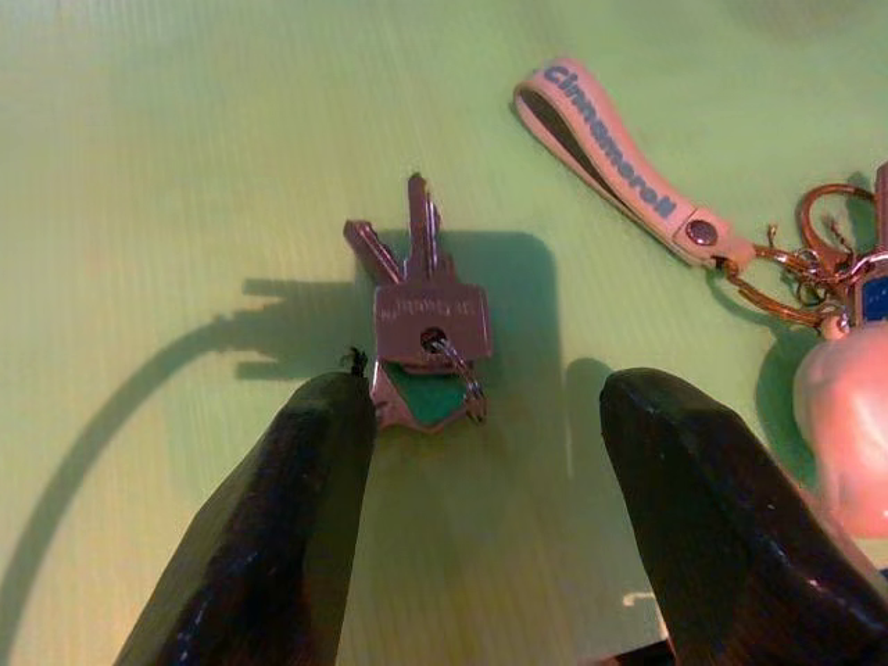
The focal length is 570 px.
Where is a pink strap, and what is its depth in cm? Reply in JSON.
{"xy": [562, 104], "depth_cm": 14.1}
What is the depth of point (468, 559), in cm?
12.1
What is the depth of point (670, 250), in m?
0.147
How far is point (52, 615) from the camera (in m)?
0.114
